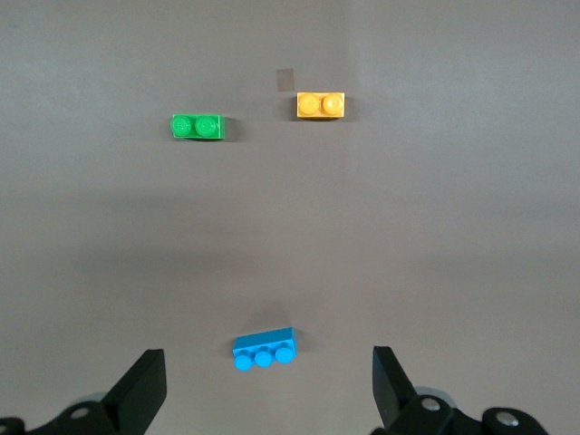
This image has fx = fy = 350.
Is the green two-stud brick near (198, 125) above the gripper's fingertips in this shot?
Yes.
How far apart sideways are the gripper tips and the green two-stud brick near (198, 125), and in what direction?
Left: 4.5 inches.
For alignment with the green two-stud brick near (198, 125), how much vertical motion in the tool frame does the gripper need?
Up: 6.3 inches.
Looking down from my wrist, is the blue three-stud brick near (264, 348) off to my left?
Yes.
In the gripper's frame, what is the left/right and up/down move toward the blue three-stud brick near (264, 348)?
Left: 1.4 inches, down: 6.6 inches.
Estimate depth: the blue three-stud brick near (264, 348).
21.3 inches.
